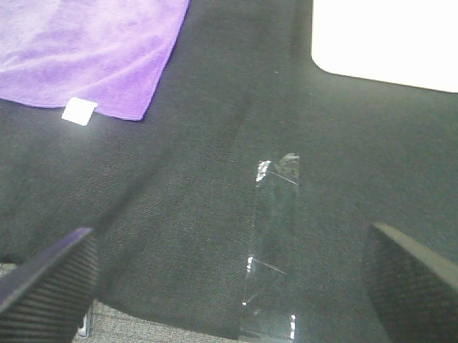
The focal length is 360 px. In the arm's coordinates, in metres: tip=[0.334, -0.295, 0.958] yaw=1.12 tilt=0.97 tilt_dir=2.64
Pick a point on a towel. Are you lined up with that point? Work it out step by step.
Towel: at (94, 50)
Where the gripper would land if lowered straight down: (206, 342)
Gap right in the picture ≈ -0.152 m
Gap up in the picture ≈ 0.336 m
Picture right, in the arm's axes = (cos(yaw), sin(yaw)) = (cos(1.12), sin(1.12)) = (0.436, 0.900)
Picture up, in the arm's axes = (-sin(yaw), cos(yaw)) = (-0.900, 0.436)
Move = gap right × picture right + gap up × picture up = -0.152 × (0.436, 0.900) + 0.336 × (-0.900, 0.436) = (-0.369, 0.010) m
Target = tip + move = (0.334, -0.295) + (-0.369, 0.010) = (-0.035, -0.285) m
Distance to move = √((-0.369)² + 0.010²) = 0.369 m
Lined up (within 0.02 m)? 0.369 ≥ 0.02, so no
